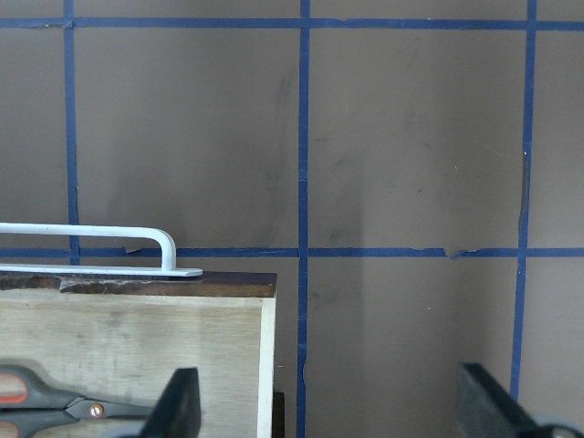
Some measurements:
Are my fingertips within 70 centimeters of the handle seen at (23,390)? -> Yes
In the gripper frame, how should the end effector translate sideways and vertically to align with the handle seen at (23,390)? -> Left: 22.8 centimeters, then down: 9.3 centimeters
